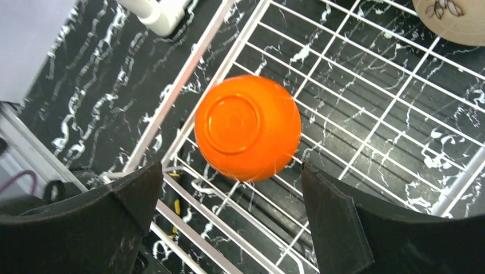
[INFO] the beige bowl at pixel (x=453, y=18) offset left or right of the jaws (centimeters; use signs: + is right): 19
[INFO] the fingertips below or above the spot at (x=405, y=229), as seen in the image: above
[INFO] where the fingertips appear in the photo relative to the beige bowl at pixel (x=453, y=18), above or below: below
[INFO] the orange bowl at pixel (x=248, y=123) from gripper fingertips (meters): 0.08
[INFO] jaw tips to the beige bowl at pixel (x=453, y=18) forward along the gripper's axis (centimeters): 13
